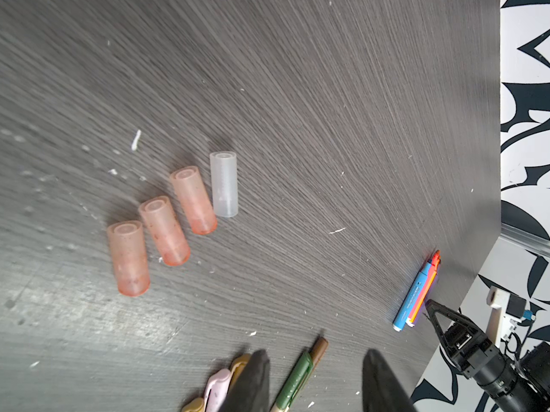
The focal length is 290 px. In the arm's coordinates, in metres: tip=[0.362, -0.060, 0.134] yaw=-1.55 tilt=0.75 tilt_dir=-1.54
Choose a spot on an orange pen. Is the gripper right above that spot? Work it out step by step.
Orange pen: at (435, 258)
Where the gripper would land: (185, 237)
Offset right in the image ≈ 0.380 m
Offset up in the image ≈ -0.199 m
Image right, in the arm's axes = (cos(yaw), sin(yaw)) = (cos(-1.55), sin(-1.55)) = (0.021, -1.000)
Image up, in the arm's axes = (-sin(yaw), cos(yaw)) = (1.000, 0.021)
Move = offset right * image right + offset up * image up = 0.380 * (0.021, -1.000) + (-0.199) * (1.000, 0.021) = (-0.191, -0.384) m
New position = tip + move = (0.362, -0.060) + (-0.191, -0.384) = (0.171, -0.444) m
Length of the move = sqrt((-0.191)^2 + (-0.384)^2) = 0.429 m
Lined up (within 0.02 m)? 0.429 >= 0.02, so no
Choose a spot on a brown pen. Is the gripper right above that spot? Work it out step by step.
Brown pen: at (322, 343)
Where the gripper would land: (185, 237)
Offset right in the image ≈ 0.118 m
Offset up in the image ≈ -0.182 m
Image right, in the arm's axes = (cos(yaw), sin(yaw)) = (cos(-1.55), sin(-1.55)) = (0.021, -1.000)
Image up, in the arm's axes = (-sin(yaw), cos(yaw)) = (1.000, 0.021)
Move = offset right * image right + offset up * image up = 0.118 * (0.021, -1.000) + (-0.182) * (1.000, 0.021) = (-0.180, -0.122) m
New position = tip + move = (0.362, -0.060) + (-0.180, -0.122) = (0.182, -0.182) m
Length of the move = sqrt((-0.180)^2 + (-0.122)^2) = 0.217 m
Lined up (within 0.02 m)? 0.217 >= 0.02, so no
